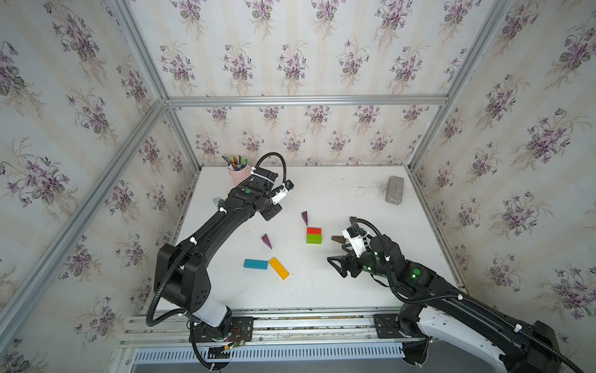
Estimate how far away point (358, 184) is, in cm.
115.8
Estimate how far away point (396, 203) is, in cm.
106.4
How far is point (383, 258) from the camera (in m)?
0.583
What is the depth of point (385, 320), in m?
0.754
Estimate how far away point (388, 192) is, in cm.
109.2
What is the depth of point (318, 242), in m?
0.933
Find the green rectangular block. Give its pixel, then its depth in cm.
(311, 238), 93.9 cm
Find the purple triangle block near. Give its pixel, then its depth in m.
(265, 238), 0.931 m
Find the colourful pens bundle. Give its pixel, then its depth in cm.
(238, 163), 109.1 cm
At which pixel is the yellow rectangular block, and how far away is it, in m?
(279, 269), 0.880 m
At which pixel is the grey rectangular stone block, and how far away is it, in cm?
(394, 191), 108.5 cm
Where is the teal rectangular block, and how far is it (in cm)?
(263, 264), 88.5 cm
